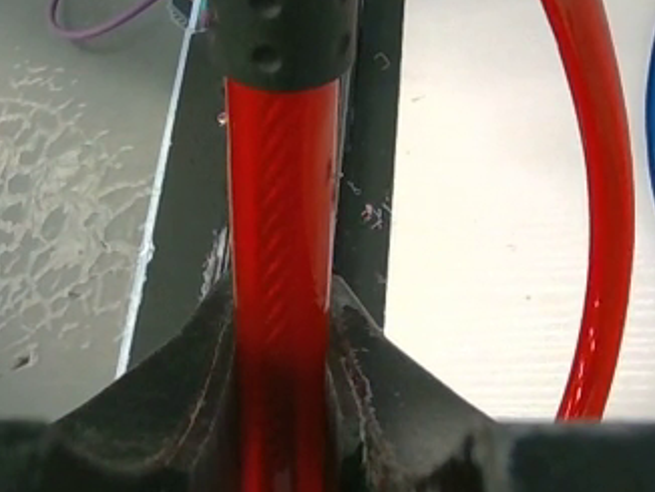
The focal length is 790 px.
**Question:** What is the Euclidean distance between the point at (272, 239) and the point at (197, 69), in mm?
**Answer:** 475 mm

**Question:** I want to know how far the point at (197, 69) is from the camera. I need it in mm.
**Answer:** 548 mm

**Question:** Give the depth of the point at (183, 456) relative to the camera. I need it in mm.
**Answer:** 66 mm

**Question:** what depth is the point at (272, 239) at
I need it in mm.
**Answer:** 97 mm

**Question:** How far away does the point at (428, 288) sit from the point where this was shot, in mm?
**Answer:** 414 mm

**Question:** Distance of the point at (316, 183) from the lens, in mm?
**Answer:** 95 mm

